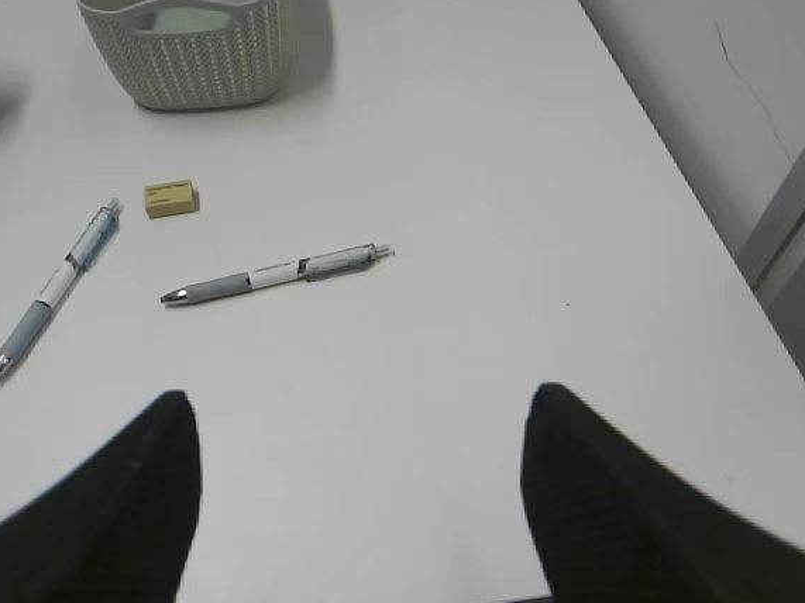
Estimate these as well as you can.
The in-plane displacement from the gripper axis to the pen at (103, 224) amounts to 164 millimeters to the left and 72 millimeters down.
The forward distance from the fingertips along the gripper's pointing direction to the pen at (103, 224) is 337 millimeters.
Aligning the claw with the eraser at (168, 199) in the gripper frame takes 124 millimeters to the left and 59 millimeters down.
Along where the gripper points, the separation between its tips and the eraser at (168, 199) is 352 millimeters.
